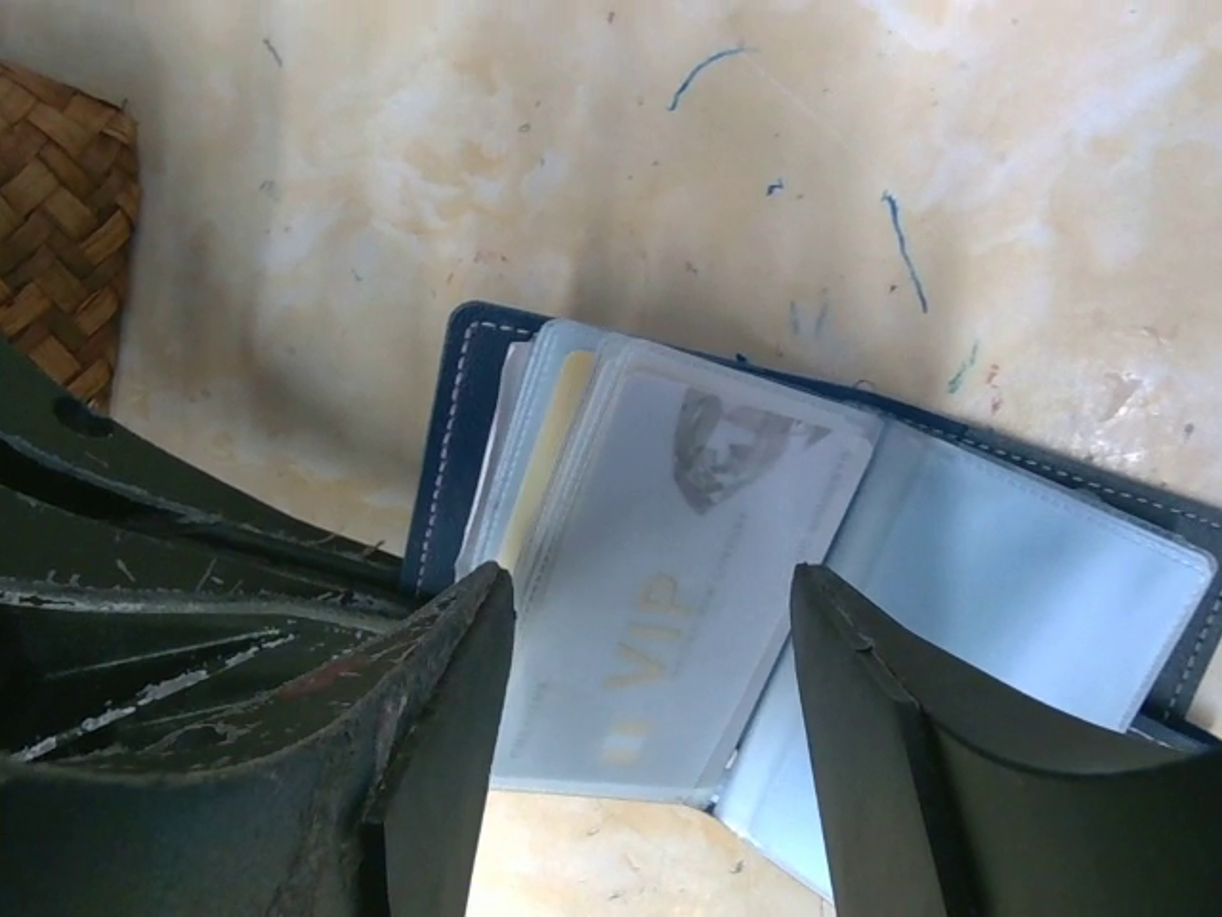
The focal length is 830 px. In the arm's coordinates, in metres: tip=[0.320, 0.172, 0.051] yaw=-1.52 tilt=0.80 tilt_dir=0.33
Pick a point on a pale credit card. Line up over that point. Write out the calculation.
Pale credit card: pixel (726, 459)
Spot straight below the gripper: (664, 571)
Gap right in the picture ~ 0.011 m
Gap up in the picture ~ 0.020 m
Picture right, in the arm's axes = (cos(yaw), sin(yaw)) = (cos(-1.52), sin(-1.52)) = (0.051, -0.999)
Picture up, in the arm's axes = (-sin(yaw), cos(yaw)) = (0.999, 0.051)
Move = gap right * picture right + gap up * picture up = 0.011 * (0.051, -0.999) + 0.020 * (0.999, 0.051) = (0.021, -0.010) m
Target = tip + move = (0.320, 0.172) + (0.021, -0.010) = (0.341, 0.162) m
Distance to move = sqrt(0.021**2 + (-0.010)**2) = 0.023 m
Lined up to begin with (within 0.02 m)? 0.023 >= 0.02, so no
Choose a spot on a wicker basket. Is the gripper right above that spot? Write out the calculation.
Wicker basket: pixel (0, 153)
Spot straight below the gripper: (664, 571)
Gap right in the picture ~ -0.142 m
Gap up in the picture ~ 0.081 m
Picture right, in the arm's axes = (cos(yaw), sin(yaw)) = (cos(-1.52), sin(-1.52)) = (0.051, -0.999)
Picture up, in the arm's axes = (-sin(yaw), cos(yaw)) = (0.999, 0.051)
Move = gap right * picture right + gap up * picture up = -0.142 * (0.051, -0.999) + 0.081 * (0.999, 0.051) = (0.074, 0.146) m
Target = tip + move = (0.320, 0.172) + (0.074, 0.146) = (0.394, 0.318) m
Distance to move = sqrt(0.074**2 + 0.146**2) = 0.164 m
Lined up (within 0.02 m)? 0.164 >= 0.02, so no
